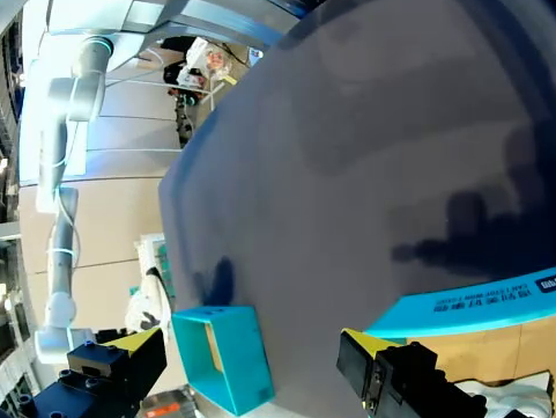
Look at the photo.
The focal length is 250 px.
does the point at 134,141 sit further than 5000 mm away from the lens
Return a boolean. false
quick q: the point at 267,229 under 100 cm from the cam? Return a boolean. true
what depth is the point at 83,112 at ~44.0 cm
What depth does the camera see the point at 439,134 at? ~30.4 cm
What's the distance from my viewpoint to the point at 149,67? ~251.6 cm
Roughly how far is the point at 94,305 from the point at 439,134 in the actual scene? ~257.8 cm
